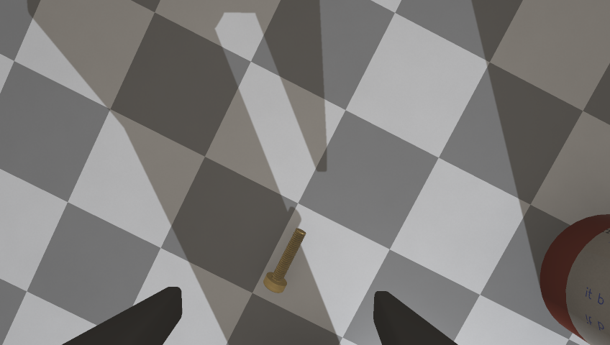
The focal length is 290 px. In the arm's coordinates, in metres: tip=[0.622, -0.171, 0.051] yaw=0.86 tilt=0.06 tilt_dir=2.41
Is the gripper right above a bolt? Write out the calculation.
Bolt: at (278, 277)
Spot straight below the gripper: (284, 268)
Gap right in the picture ≈ -0.003 m
Gap up in the picture ≈ -0.005 m
Picture right, in the arm's axes = (cos(yaw), sin(yaw)) = (cos(0.86), sin(0.86)) = (0.652, 0.758)
Picture up, in the arm's axes = (-sin(yaw), cos(yaw)) = (-0.758, 0.652)
Move = gap right · picture right + gap up · picture up = -0.003 · (0.652, 0.758) + (-0.005) · (-0.758, 0.652) = (0.002, -0.006) m
Goal = tip + move = (0.622, -0.171) + (0.002, -0.006) = (0.624, -0.177) m
Length of the move = √(0.002² + (-0.006)²) = 0.006 m
Lined up (within 0.02 m)? 0.006 < 0.02, so yes
